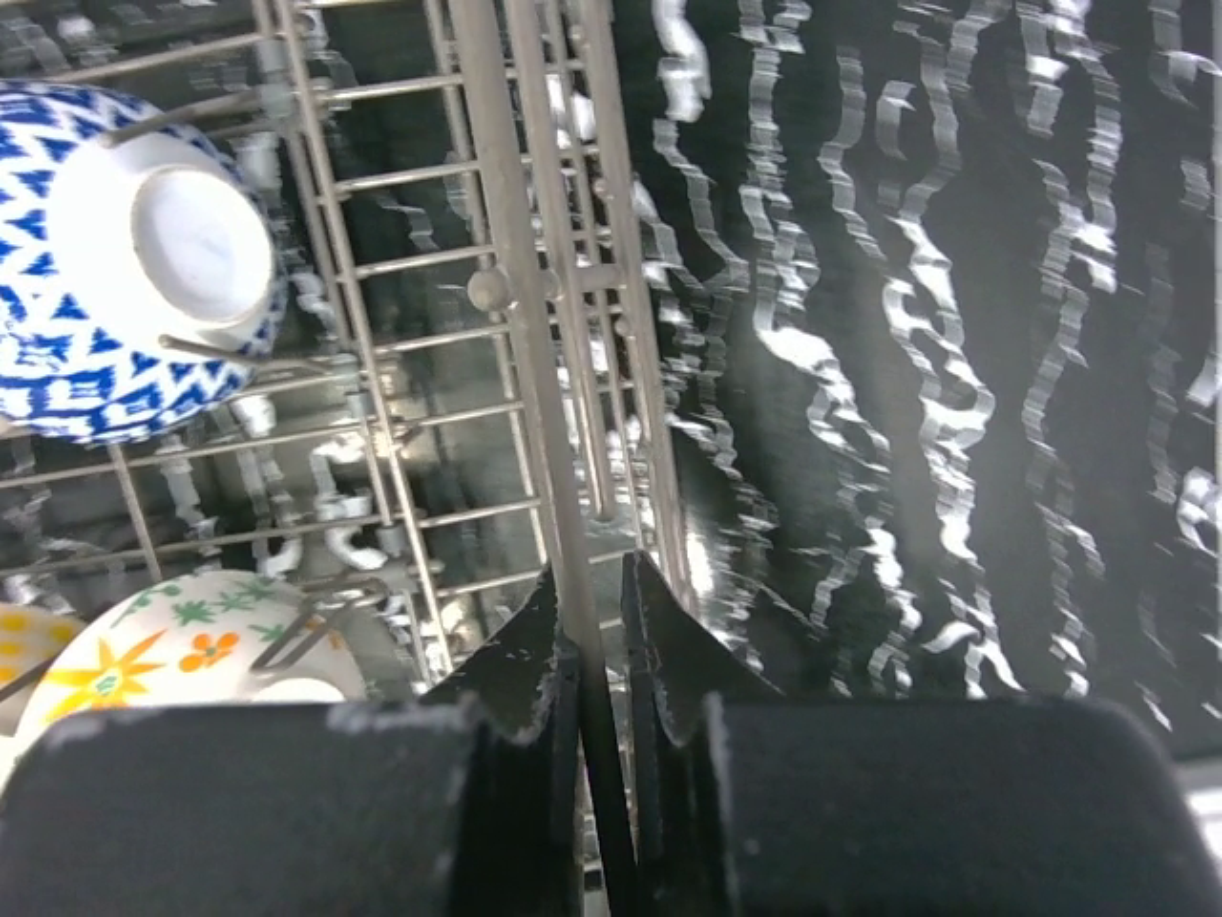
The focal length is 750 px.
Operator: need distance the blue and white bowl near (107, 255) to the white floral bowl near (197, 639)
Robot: Roughly 123 mm.
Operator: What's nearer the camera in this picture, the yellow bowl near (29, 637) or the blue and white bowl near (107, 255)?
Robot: The blue and white bowl is the nearer one.
